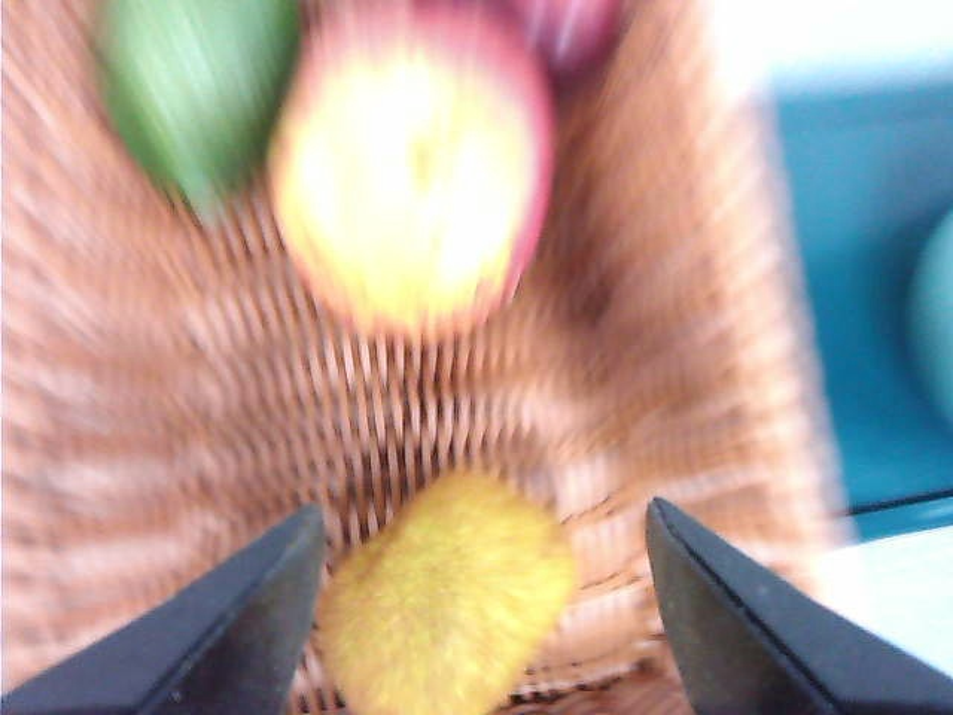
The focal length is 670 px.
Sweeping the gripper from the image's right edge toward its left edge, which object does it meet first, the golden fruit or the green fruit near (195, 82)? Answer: the golden fruit
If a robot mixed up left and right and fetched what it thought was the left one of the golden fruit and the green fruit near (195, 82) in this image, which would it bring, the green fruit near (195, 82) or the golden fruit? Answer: the golden fruit
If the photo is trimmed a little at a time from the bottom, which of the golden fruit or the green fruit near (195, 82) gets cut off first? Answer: the golden fruit
